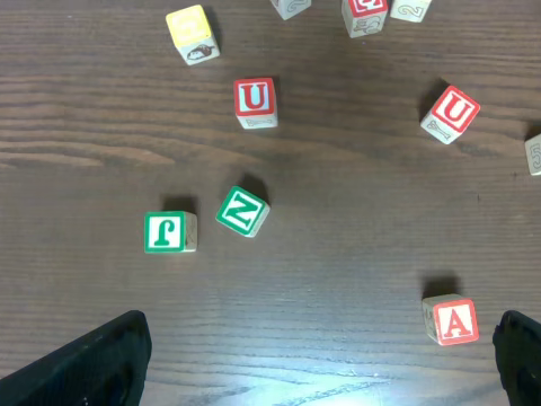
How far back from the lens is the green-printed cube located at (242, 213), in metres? 0.273 metres
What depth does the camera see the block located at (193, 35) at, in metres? 0.289 metres
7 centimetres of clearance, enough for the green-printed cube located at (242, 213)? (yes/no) Yes
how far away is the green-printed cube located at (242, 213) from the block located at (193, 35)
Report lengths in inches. 5.8 inches
